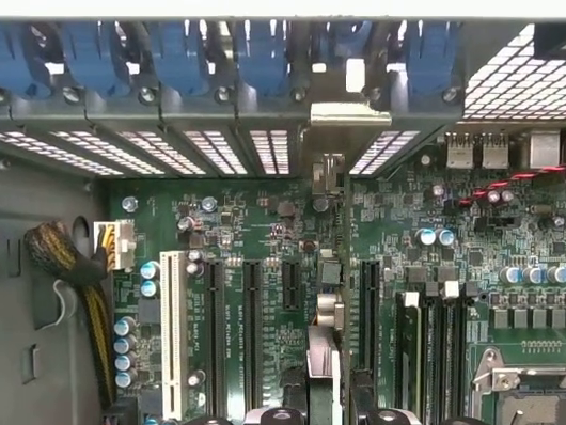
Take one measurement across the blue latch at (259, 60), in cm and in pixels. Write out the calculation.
Real span ≈ 1.2 cm
Opposite edges: (238, 60), (287, 60)
Apparent span = 287 - 238 = 49 px
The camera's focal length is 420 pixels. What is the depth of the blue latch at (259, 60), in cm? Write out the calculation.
Distance = focal length × real span / apparent span = 420 × 1.2 / 49 = 10.3 cm
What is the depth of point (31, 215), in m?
0.17
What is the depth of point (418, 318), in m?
0.20
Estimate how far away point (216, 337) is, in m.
0.22
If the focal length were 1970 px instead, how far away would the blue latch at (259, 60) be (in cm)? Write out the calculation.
Distance = focal length × real span / apparent span = 1970 × 1.2 / 49 = 48.2 cm
